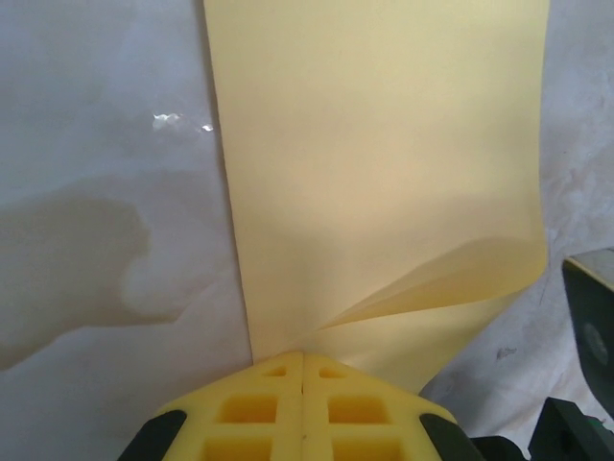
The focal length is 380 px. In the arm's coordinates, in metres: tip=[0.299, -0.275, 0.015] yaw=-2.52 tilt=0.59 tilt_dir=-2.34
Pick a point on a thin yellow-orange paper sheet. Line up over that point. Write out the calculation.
Thin yellow-orange paper sheet: pixel (380, 119)
Spot straight below the gripper: (301, 369)
Error right in the picture ≈ 0.019 m
Error up in the picture ≈ 0.060 m
Picture right, in the arm's axes = (cos(yaw), sin(yaw)) = (cos(-2.52), sin(-2.52)) = (-0.813, -0.582)
Picture up, in the arm's axes = (-sin(yaw), cos(yaw)) = (0.582, -0.813)
Move = error right · picture right + error up · picture up = 0.019 · (-0.813, -0.582) + 0.060 · (0.582, -0.813) = (0.019, -0.060) m
Target = tip + move = (0.299, -0.275) + (0.019, -0.060) = (0.318, -0.335) m
Distance to move = √(0.019² + (-0.060)²) = 0.063 m
Lined up before moving (within 0.02 m)? 0.063 ≥ 0.02, so no
